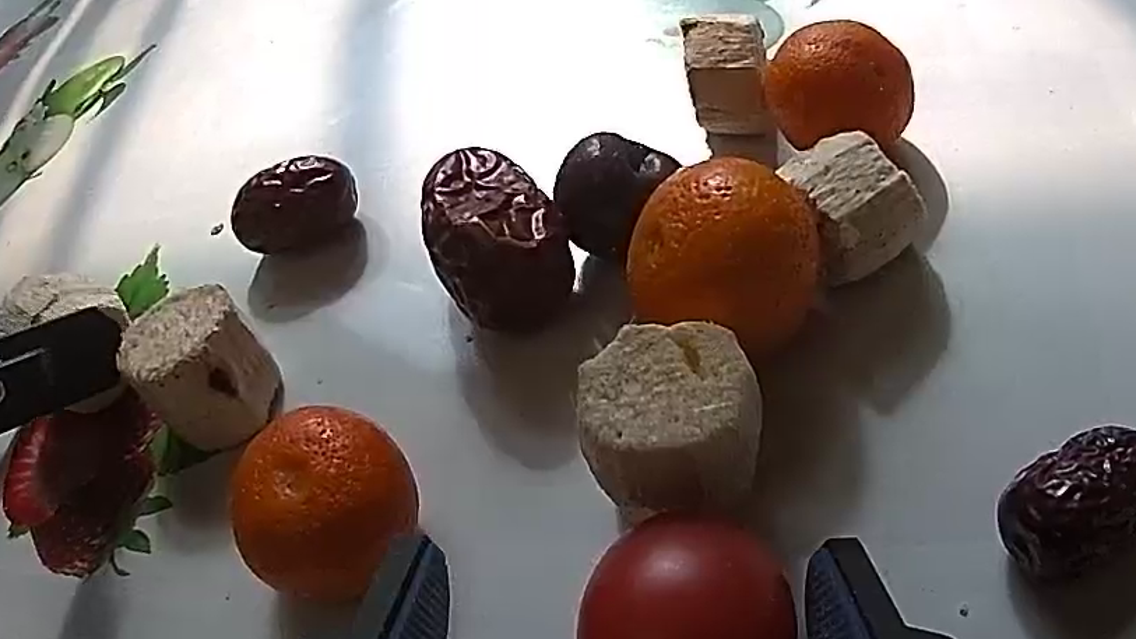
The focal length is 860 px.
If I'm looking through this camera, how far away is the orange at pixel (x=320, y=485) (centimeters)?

Approximately 12.5 centimeters.

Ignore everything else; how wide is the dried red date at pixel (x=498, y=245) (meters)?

Approximately 0.026 meters.

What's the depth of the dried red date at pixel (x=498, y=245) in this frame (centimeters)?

Approximately 15.2 centimeters.

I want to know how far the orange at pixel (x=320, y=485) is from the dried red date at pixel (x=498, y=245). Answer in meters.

Approximately 0.053 meters.

